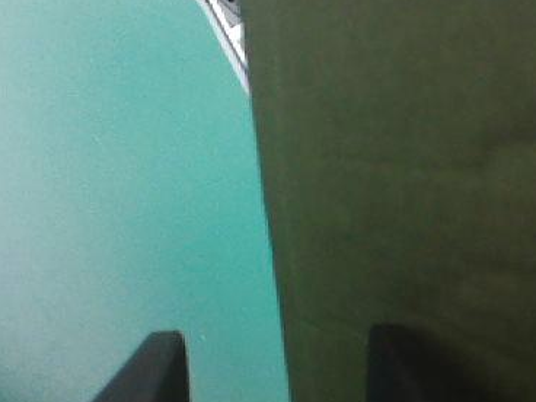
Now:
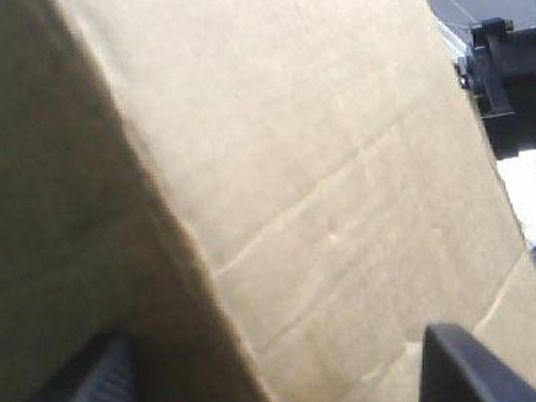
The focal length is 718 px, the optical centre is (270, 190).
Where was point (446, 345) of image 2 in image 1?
on the gripper
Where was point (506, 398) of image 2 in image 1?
on the gripper
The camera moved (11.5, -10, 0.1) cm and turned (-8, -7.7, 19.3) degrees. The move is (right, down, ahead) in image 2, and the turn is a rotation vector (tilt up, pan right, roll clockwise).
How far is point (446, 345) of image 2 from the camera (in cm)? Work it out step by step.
Same point in image 1: it moves with the camera, so can't triangulate
Depth: about 10.5 cm
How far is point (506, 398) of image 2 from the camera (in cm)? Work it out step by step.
Same point in image 1: it moves with the camera, so can't triangulate
Depth: about 9.0 cm
